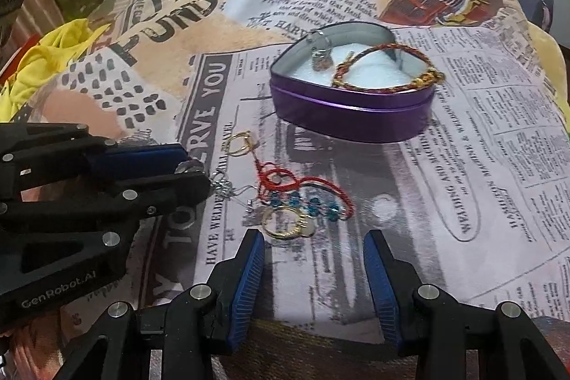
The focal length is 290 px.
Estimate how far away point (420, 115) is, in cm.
15.3
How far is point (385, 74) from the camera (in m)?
0.18
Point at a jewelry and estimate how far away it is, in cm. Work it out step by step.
Location: (302, 226)
Edge pixels: (261, 222), (314, 222)
Apparent size = 314 - 261 = 53 px
True size ≈ 2.5 cm
Distance from the camera = focal length * true size / apparent size = 290 * 2.5 / 53 = 13.7 cm
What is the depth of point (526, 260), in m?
0.10
